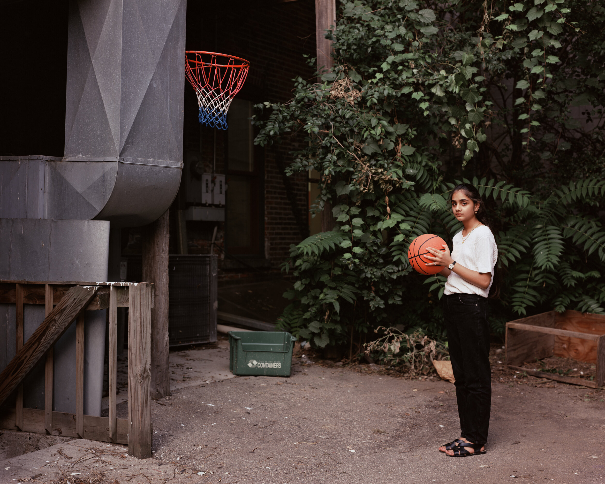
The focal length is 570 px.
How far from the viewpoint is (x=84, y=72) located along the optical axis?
15.0ft

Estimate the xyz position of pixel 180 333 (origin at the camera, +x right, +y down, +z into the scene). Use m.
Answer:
(-1.58, 1.19, 7.45)

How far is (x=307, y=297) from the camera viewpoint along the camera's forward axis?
6.75 meters

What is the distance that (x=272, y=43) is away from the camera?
1038cm

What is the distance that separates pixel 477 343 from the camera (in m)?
3.96

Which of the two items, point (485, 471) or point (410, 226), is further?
point (410, 226)

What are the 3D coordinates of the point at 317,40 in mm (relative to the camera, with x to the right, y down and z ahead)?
(176, -2391, 6777)

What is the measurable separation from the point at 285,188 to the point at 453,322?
6911 millimetres

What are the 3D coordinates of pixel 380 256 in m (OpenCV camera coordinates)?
(0.88, 0.17, 6.52)

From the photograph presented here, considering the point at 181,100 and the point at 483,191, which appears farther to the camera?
the point at 483,191

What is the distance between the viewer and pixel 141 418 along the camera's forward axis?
12.8ft

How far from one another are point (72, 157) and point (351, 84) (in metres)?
3.13

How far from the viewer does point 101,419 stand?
13.4ft

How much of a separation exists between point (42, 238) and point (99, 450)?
1.66m

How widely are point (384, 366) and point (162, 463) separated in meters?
3.35

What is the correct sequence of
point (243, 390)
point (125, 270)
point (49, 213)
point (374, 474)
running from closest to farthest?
point (374, 474) < point (49, 213) < point (243, 390) < point (125, 270)

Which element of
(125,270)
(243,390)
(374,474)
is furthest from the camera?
(125,270)

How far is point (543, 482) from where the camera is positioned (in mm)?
3570

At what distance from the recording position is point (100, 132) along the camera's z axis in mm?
4488

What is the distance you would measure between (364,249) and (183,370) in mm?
2434

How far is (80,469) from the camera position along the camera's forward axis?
142 inches

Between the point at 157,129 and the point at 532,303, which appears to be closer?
the point at 157,129

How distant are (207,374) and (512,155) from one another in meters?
5.33
